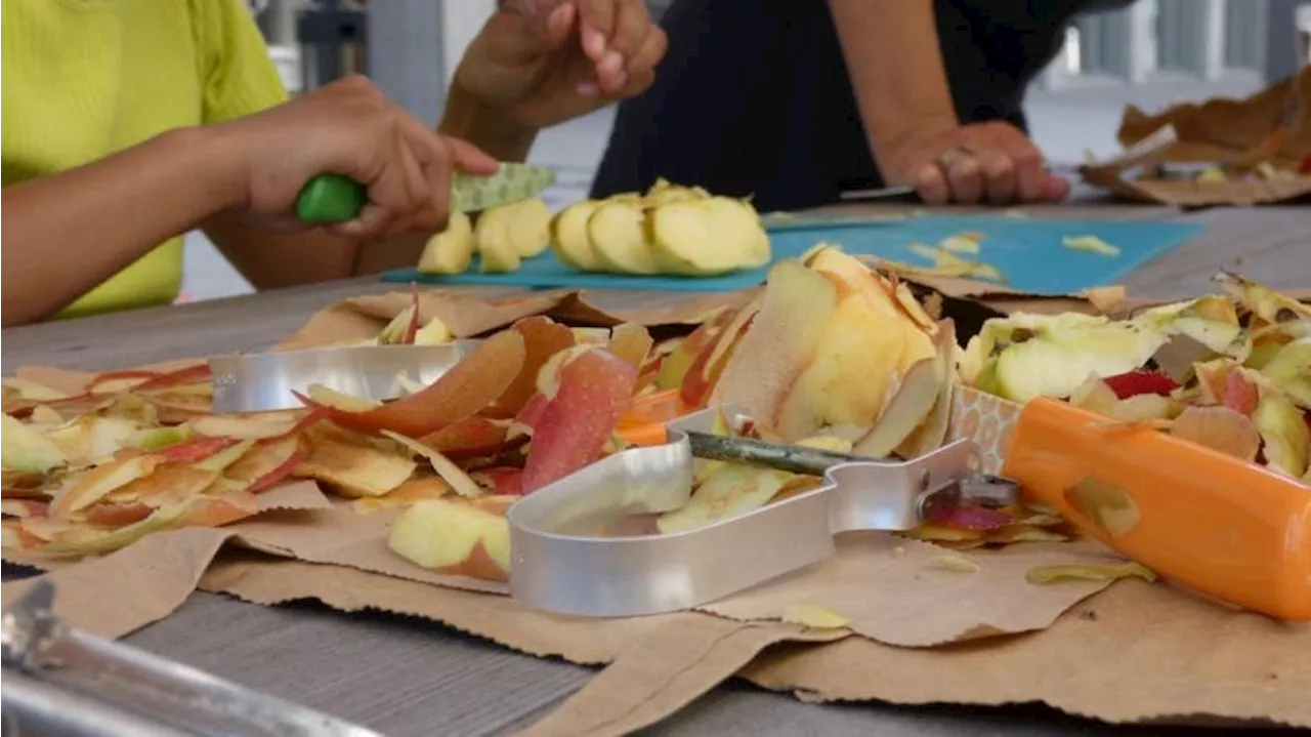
Query: Could you estimate how far the knife with green handle seen at (464,193) is from the camera?
(A) 65 cm (B) 126 cm (C) 18 cm (D) 34 cm
Result: (B) 126 cm
Query: In the actual world, the knife with green handle seen at (464,193) is how far from the sliced apple pile seen at (661,234)?
(A) 35 cm (B) 4 cm (C) 17 cm (D) 9 cm
Result: (C) 17 cm
Query: Which one is closer up, the vegetable peeler seen at (722,547) or the sliced apple pile seen at (661,234)?
(A) the vegetable peeler (B) the sliced apple pile
Result: (A) the vegetable peeler
Query: How far into the scene is the spot at pixel (875,516), counting from the camera?
(A) 105 cm (B) 62 cm (C) 36 cm
Result: (B) 62 cm
Query: Along the viewing direction, how far away is the spot at pixel (206,598)?
(A) 60 cm (B) 40 cm (C) 18 cm (D) 27 cm
Result: (A) 60 cm
Query: How much is the distance from the vegetable peeler seen at (722,547) to the spot at pixel (875,516)?
(A) 4 cm (B) 3 cm (C) 6 cm
Result: (C) 6 cm
